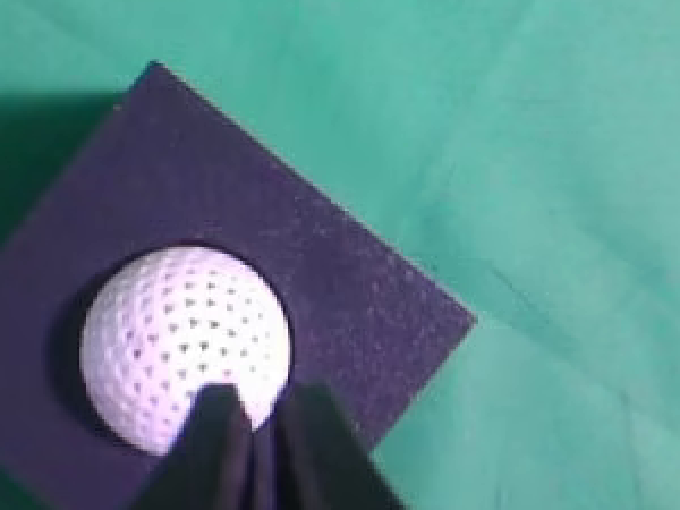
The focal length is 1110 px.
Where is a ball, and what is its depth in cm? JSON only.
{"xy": [184, 347], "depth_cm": 21.0}
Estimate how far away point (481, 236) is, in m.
0.309
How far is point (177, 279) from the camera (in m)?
0.213
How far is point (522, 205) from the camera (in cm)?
30.9
